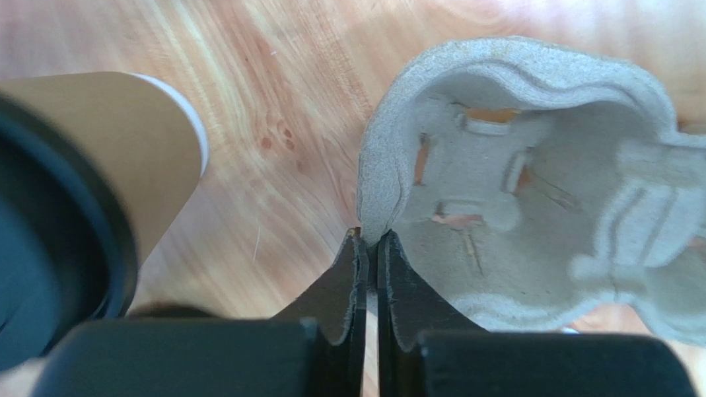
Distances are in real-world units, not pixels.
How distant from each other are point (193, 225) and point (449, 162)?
0.133 metres

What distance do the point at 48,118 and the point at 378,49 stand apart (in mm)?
116

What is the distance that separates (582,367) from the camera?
0.031 meters

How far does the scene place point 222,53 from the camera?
0.603ft

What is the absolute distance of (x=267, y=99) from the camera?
191 mm

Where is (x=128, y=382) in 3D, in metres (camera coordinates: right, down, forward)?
(-0.016, 0.013, 0.032)

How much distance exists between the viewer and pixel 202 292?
242 millimetres

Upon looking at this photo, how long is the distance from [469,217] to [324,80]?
0.087 m

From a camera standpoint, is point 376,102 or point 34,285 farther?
point 376,102

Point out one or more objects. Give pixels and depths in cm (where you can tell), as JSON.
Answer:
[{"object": "pulp cup carrier", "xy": [544, 76]}, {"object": "takeout coffee", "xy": [128, 137], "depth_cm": 14.1}]

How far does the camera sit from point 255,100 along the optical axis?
19.1 cm

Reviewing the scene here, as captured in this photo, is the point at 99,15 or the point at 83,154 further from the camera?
the point at 99,15

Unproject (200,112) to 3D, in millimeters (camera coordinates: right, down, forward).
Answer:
(-69, -39, 198)

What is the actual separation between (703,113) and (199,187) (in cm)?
23.0

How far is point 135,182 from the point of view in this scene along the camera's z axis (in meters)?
0.134

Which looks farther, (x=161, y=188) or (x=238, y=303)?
(x=238, y=303)

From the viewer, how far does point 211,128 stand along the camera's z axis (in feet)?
0.658

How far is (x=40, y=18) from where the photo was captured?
0.186 meters
